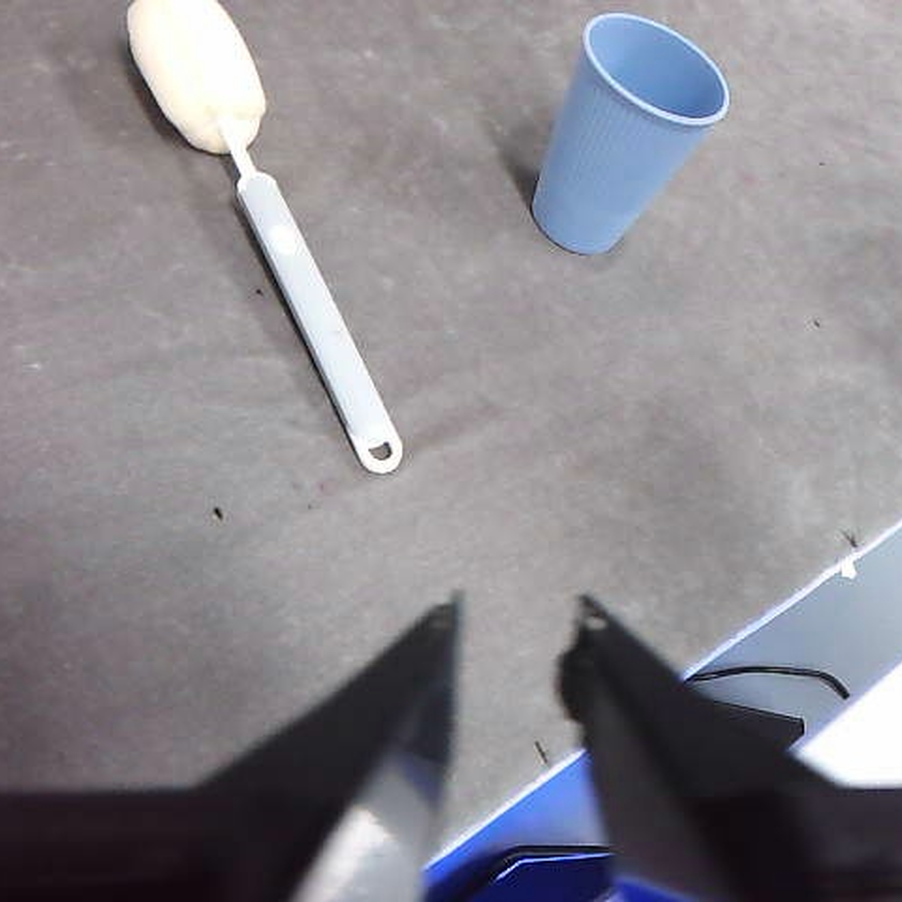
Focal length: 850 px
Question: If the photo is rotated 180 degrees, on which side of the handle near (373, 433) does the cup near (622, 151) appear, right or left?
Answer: left

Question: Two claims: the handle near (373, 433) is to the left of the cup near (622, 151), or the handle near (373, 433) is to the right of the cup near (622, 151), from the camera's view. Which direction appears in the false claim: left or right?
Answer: right

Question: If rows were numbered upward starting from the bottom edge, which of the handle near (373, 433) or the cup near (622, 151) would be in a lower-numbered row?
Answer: the handle

